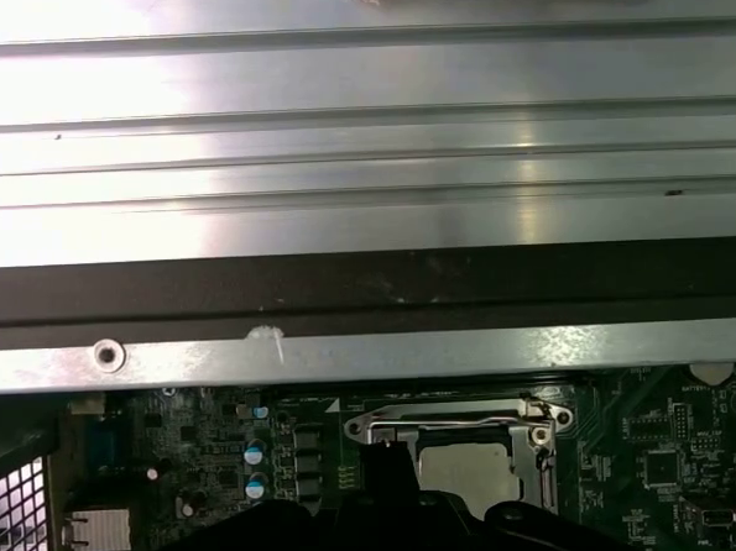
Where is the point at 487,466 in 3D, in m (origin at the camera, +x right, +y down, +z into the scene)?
(0.052, 0.083, 0.214)

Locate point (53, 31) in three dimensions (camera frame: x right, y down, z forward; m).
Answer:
(-0.155, -0.121, 0.236)

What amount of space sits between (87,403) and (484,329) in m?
0.182

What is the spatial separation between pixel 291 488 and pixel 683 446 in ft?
0.588

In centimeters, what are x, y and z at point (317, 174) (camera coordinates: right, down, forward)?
(-2.5, -5.1, 24.6)

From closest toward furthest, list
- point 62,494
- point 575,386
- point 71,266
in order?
point 71,266 → point 62,494 → point 575,386

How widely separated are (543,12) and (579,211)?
0.101 metres

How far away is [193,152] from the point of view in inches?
9.51

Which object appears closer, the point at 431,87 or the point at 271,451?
the point at 271,451

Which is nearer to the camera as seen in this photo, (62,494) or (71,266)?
(71,266)

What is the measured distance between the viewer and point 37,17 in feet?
0.773

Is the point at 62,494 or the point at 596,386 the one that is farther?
the point at 596,386

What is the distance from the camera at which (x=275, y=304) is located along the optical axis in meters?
0.069

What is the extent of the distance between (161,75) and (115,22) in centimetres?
3.5

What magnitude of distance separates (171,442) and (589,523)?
7.61 inches

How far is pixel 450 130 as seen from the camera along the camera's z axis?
0.247 metres

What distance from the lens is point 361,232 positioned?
9.71 inches

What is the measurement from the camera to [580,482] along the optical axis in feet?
0.734

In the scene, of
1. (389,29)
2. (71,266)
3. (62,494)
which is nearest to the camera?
(71,266)

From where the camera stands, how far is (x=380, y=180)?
0.810 feet

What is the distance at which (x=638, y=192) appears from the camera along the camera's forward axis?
0.252 meters

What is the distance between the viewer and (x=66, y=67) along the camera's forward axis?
0.776ft

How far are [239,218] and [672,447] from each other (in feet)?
0.758
